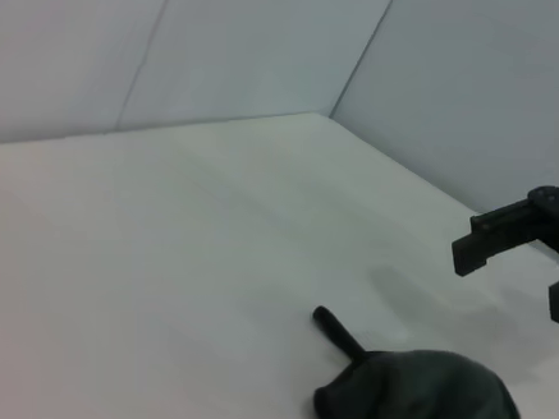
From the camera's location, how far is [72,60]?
1.740ft

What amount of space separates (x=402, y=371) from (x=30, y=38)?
30.1 centimetres

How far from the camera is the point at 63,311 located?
0.399 m

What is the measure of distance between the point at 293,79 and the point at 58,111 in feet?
1.044

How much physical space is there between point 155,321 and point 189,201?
0.159 metres

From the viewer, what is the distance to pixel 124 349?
39.4cm

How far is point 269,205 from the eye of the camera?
0.626 meters

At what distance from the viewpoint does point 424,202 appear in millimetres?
809

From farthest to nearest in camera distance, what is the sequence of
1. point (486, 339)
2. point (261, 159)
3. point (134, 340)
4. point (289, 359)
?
point (261, 159), point (486, 339), point (289, 359), point (134, 340)

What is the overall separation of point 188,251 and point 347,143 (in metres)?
0.400

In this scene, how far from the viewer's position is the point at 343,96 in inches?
36.79

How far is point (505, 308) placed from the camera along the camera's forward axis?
65.7 centimetres

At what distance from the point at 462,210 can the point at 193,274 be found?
1.454ft

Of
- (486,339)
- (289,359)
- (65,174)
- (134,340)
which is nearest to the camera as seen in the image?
(134,340)

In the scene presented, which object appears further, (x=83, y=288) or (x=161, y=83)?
(x=161, y=83)

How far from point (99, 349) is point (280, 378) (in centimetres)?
10.2

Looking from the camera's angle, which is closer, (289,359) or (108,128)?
(289,359)

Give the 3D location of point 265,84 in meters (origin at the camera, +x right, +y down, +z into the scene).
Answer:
(-0.014, -0.124, 0.771)

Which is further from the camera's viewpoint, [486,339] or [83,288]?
[486,339]

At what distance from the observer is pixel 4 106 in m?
0.509

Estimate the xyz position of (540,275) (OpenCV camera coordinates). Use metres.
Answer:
(0.258, 0.065, 0.768)

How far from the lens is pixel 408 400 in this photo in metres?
0.411

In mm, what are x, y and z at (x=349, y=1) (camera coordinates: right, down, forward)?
(73, -214, 804)
